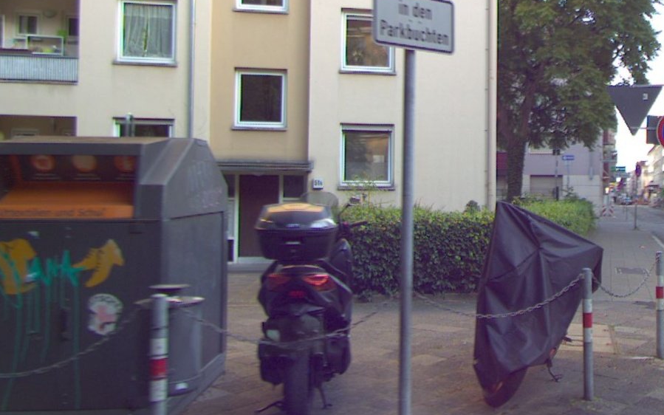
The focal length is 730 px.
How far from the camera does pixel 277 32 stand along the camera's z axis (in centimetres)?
1834

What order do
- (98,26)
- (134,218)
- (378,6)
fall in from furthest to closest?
1. (98,26)
2. (134,218)
3. (378,6)

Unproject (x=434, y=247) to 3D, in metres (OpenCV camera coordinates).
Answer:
(1.41, 0.53, 9.96)

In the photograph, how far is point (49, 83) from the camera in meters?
18.0

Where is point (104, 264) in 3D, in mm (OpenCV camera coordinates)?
(-1309, 316, 4700)

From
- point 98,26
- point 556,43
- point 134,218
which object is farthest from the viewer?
point 556,43

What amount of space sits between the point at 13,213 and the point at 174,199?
903mm

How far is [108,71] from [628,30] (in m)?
16.9

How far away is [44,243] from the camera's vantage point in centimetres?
477

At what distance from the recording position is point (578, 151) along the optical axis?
4563 centimetres

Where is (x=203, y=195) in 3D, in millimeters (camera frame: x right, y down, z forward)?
(-920, -95, 5686)

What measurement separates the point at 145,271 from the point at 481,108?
47.7 ft

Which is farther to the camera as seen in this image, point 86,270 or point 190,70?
point 190,70

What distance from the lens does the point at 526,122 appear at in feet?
94.3

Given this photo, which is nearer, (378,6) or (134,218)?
(378,6)

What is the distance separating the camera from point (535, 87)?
3319 cm

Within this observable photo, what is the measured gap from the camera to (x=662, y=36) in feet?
93.2

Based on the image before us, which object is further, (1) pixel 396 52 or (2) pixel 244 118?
(2) pixel 244 118

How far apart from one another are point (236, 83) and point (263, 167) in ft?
6.87

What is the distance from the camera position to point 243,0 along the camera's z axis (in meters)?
21.8

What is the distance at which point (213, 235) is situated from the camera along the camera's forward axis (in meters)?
6.04

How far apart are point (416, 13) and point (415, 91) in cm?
1406

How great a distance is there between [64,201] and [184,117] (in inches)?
535
